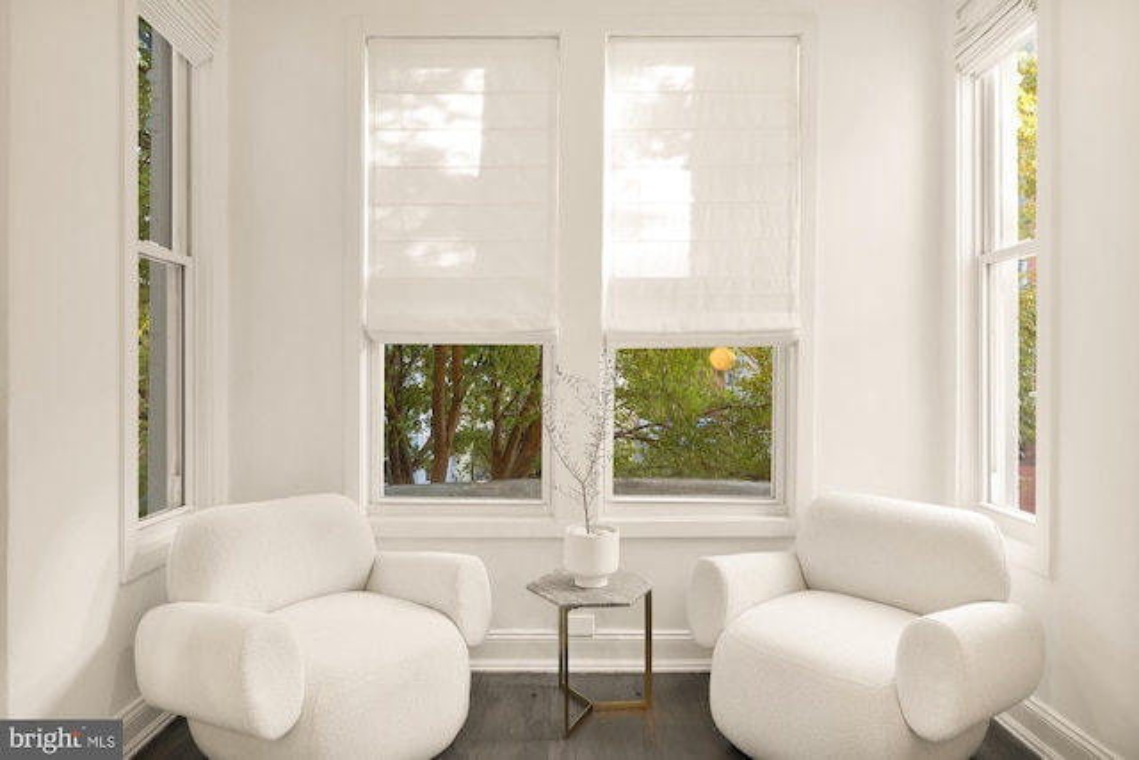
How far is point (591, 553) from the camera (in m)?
2.418
